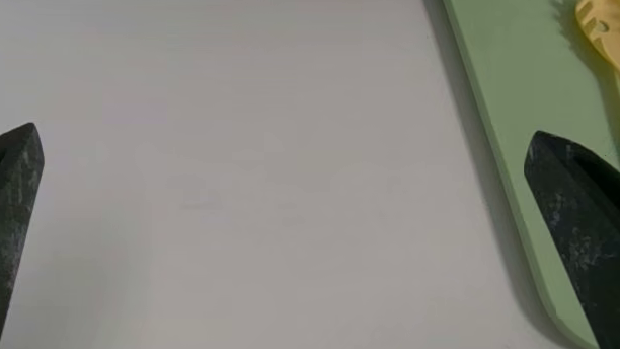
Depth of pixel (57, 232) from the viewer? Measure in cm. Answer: Depth: 28.5 cm.
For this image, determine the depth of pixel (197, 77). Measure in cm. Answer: Its depth is about 33.5 cm.
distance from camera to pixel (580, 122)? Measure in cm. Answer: About 36.5 cm.
